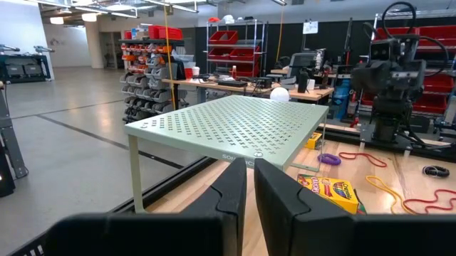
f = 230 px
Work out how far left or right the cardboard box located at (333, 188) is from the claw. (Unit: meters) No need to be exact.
0.17 meters right, more or less.
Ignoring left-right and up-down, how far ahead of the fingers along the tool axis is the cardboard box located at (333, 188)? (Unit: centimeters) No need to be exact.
25 centimeters more.
